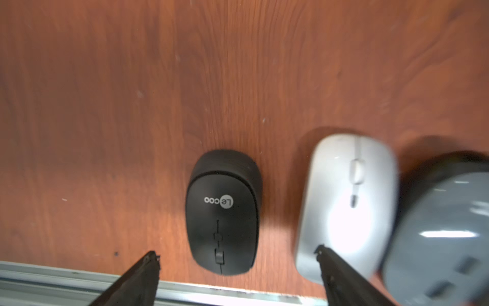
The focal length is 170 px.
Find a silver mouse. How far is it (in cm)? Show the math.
Position in the image: (346, 199)
Opposite edges: (302, 203), (394, 217)
Size in pixels = sqrt((394 - 302)^2 + (217 - 203)^2) = 93 px
True size: about 6.1 cm
Distance from the camera = focal length * true size / size in pixels = 170 * 6.1 / 93 = 11.2 cm
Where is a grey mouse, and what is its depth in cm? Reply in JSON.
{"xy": [436, 230], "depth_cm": 11.0}
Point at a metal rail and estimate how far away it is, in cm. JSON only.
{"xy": [80, 275], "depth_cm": 19.4}
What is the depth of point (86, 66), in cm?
15.7
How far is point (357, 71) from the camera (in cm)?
12.5
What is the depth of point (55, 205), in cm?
18.0
